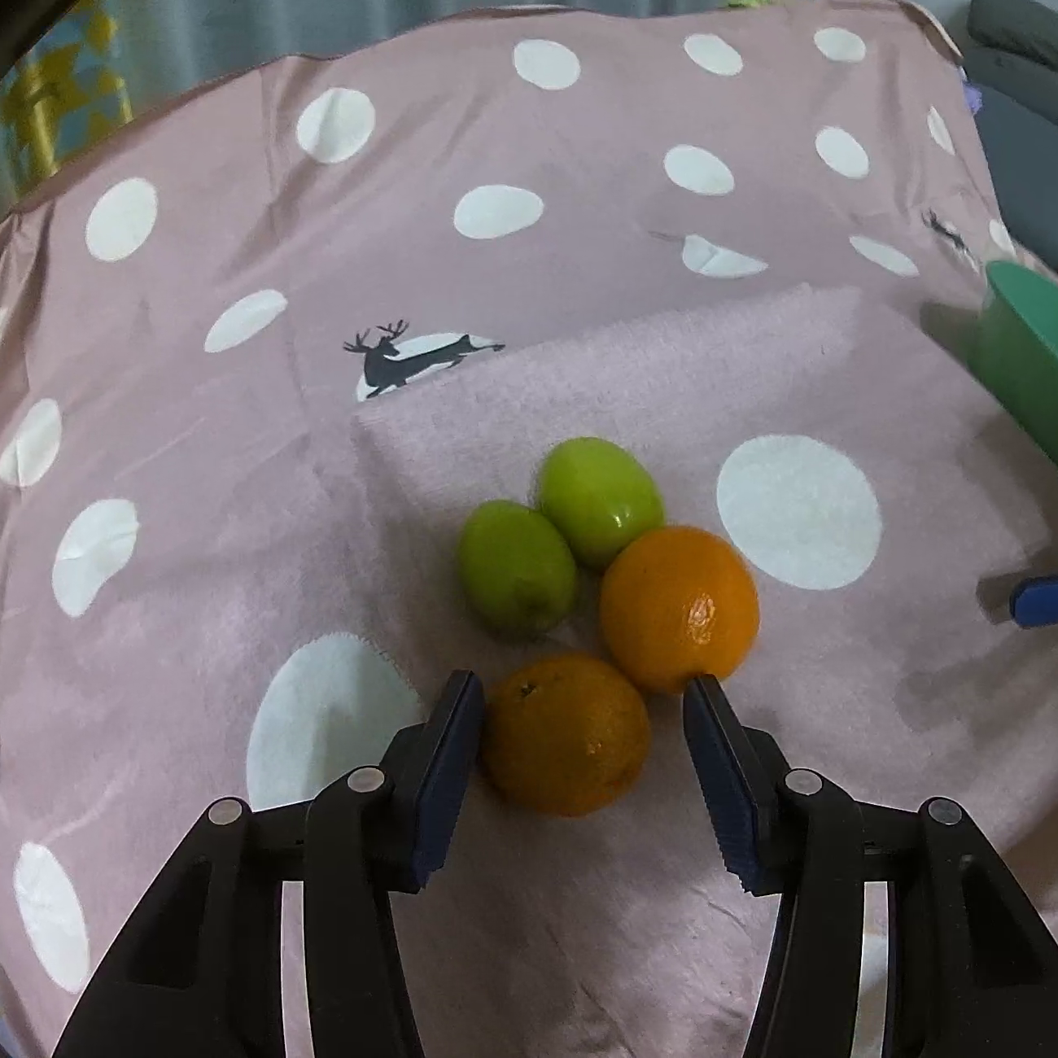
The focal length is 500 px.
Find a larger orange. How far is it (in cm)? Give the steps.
Pixel: (677, 606)
Opposite edges: (600, 631), (754, 582)
Apparent span = sqrt((754 - 600)^2 + (631 - 582)^2) = 162 px
Actual span: about 4.4 cm
Distance from the camera = focal length * actual span / apparent span = 500 * 4.4 / 162 = 13.6 cm
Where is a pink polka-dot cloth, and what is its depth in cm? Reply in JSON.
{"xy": [181, 423], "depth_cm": 21.0}
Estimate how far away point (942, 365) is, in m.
0.20
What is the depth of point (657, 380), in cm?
19.6
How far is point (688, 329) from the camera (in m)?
0.20
